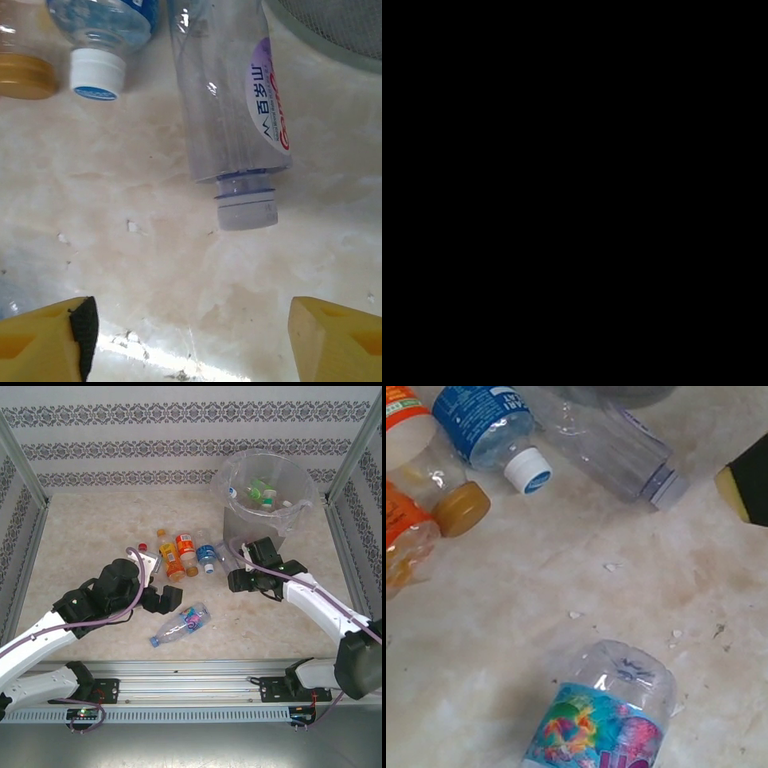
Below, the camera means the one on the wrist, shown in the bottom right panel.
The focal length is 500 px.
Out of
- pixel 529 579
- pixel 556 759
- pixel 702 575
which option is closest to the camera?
pixel 556 759

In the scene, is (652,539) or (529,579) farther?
(652,539)

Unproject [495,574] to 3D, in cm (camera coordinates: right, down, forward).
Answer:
(-5.8, -0.2, 36.2)

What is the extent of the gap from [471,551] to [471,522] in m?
0.023

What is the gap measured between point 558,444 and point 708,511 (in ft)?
0.479

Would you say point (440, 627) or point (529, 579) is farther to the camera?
point (529, 579)

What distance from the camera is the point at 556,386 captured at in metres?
0.424

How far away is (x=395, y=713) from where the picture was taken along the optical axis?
0.308 metres

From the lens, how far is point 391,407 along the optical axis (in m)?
0.328

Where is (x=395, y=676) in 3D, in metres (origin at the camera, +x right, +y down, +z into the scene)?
(-0.112, 0.062, 0.316)

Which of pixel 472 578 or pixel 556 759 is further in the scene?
pixel 472 578

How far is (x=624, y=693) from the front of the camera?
277mm

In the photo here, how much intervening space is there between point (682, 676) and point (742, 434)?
0.271 m

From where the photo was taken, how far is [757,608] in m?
0.411

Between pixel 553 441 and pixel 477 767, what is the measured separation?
0.843 ft

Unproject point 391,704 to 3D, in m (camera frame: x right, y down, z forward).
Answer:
(-0.112, 0.077, 0.310)

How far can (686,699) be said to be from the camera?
36.1 centimetres

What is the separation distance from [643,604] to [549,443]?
0.527 ft

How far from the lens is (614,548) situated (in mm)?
398

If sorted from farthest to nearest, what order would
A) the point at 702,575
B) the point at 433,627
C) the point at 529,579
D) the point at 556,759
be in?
the point at 702,575, the point at 529,579, the point at 433,627, the point at 556,759

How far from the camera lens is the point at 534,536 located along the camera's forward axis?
1.257 feet

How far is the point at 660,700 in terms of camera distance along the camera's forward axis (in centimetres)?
28.5
